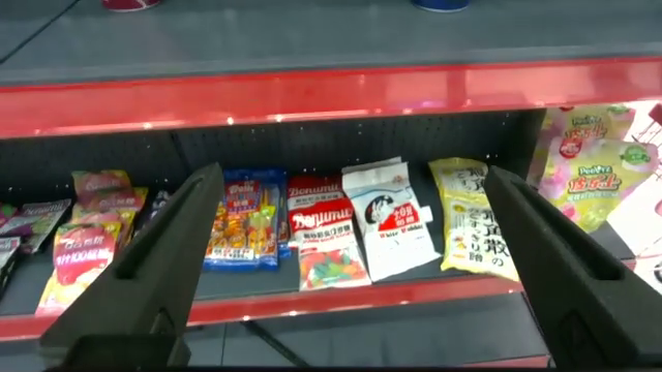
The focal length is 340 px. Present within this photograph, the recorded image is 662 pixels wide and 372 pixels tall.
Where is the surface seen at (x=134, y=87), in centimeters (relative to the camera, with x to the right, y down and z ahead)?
(-15.9, -8.7, 27.3)

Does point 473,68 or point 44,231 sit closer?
point 473,68

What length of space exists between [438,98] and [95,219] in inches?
25.97

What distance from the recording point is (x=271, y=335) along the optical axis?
0.90 meters

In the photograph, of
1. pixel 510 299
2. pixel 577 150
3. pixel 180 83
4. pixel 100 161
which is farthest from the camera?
pixel 510 299

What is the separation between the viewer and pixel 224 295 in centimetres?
57.5

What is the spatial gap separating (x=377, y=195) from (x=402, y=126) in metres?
0.17

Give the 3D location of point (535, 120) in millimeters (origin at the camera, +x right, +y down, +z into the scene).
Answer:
(435, -157, 716)

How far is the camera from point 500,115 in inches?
28.14

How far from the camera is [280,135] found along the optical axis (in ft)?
2.27

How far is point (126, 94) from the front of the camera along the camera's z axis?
0.899 ft

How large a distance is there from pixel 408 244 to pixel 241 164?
15.17 inches

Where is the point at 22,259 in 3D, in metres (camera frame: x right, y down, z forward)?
(-0.583, 0.124, 0.638)

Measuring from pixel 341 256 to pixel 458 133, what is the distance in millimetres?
383

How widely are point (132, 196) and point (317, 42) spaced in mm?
574

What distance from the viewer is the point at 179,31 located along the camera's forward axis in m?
0.34

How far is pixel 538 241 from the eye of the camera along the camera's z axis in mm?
92

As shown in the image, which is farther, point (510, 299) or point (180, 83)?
point (510, 299)

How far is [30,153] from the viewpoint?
674 mm

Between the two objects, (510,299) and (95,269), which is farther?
(510,299)

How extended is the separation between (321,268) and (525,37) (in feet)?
1.46

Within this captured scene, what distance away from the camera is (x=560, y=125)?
2.208ft

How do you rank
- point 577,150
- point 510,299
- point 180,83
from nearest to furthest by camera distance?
point 180,83 < point 577,150 < point 510,299
